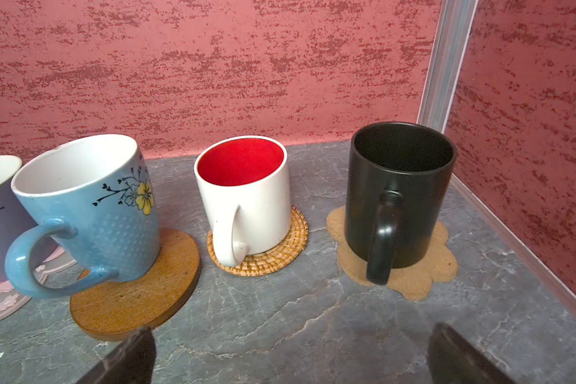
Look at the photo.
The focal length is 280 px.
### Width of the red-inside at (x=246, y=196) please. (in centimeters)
About 7.6 cm.

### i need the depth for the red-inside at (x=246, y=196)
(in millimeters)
About 227 mm.

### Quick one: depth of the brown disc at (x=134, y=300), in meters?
About 0.237 m.

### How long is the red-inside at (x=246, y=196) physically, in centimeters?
About 11.2 cm.

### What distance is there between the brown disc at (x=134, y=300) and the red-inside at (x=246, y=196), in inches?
About 5.0 in.

